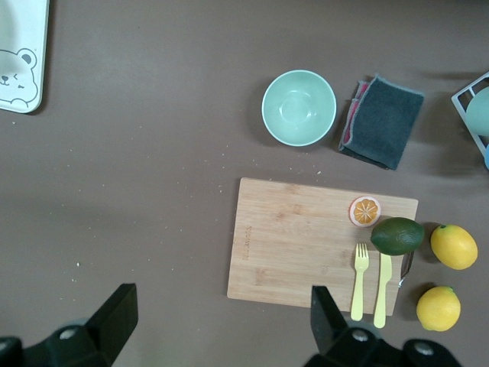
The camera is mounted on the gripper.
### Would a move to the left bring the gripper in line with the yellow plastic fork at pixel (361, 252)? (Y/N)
N

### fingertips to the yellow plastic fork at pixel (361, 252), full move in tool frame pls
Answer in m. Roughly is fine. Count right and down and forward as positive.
[0.23, 0.11, 0.37]

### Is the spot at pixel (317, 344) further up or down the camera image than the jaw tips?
down

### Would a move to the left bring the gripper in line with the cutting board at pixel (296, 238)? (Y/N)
N

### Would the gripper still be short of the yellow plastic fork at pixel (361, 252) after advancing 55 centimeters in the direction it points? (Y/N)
N

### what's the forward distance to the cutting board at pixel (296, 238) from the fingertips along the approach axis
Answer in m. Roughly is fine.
0.38

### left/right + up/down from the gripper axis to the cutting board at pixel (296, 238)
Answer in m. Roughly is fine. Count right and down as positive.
[0.11, 0.09]

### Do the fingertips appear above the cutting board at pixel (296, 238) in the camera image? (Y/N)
N

